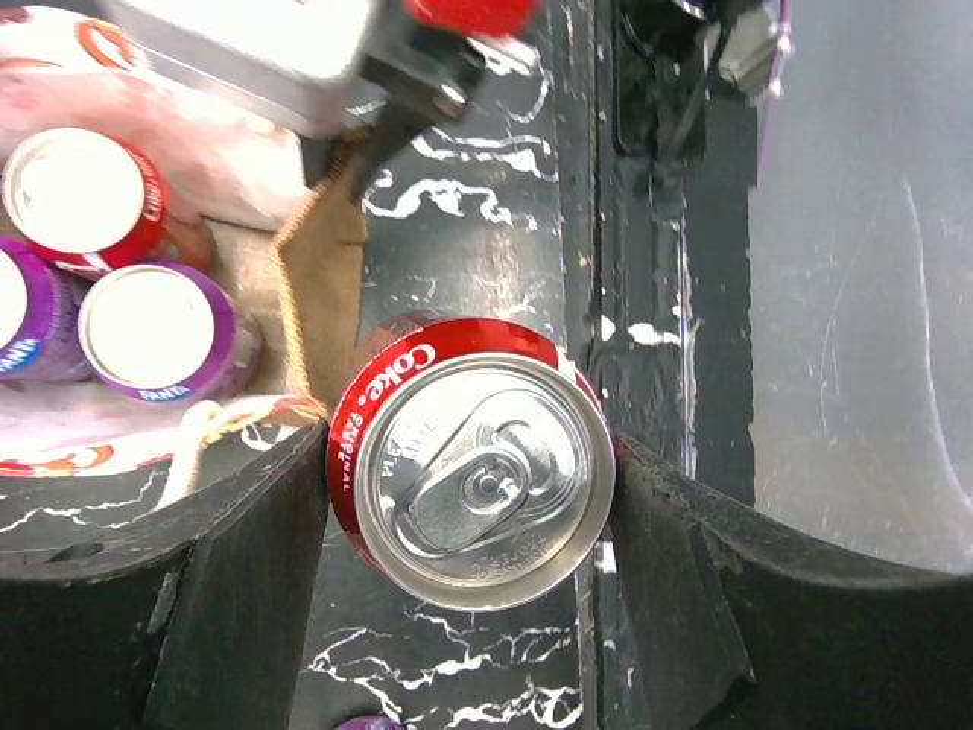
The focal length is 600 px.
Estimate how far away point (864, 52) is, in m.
0.475
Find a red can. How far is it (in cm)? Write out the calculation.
Location: (85, 198)
Edge pixels: (47, 259), (158, 171)
Span in the image = √((158 - 47)² + (259 - 171)²) = 142 px
Real span ≈ 6.0 cm
Distance from the camera = focal length · real span / span in the image = 600 · 6.0 / 142 = 25.4 cm
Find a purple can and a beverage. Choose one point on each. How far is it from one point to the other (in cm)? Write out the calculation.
Purple can: at (163, 333), depth ≈ 25.9 cm
Beverage: at (472, 460), depth ≈ 12.1 cm
Difference across the image ≈ 14.0 cm
Depth difference = 25.9 - 12.1 = 13.8 cm
Straight-line distance = √(difference across the image² + depth difference²) = √(14.0² + 13.8²) = 19.7 cm
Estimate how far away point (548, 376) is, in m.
0.123
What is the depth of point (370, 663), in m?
0.379
